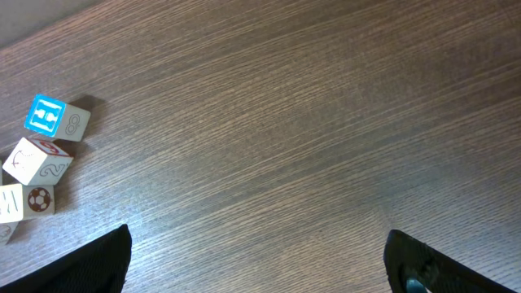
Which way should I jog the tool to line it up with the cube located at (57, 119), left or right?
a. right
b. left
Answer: b.
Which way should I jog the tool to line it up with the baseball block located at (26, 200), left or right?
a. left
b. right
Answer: a.
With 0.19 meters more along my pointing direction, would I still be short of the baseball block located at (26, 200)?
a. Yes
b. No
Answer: b.
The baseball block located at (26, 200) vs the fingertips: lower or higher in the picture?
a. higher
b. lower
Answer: a.
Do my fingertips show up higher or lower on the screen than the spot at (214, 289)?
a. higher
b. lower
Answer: a.
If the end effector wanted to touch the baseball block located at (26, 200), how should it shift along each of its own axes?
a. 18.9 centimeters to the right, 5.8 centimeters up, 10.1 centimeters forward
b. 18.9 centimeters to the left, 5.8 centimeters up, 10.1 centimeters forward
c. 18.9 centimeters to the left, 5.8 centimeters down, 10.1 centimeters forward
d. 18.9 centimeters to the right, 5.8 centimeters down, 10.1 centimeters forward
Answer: c.
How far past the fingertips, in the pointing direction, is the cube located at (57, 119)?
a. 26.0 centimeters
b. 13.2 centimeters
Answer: b.
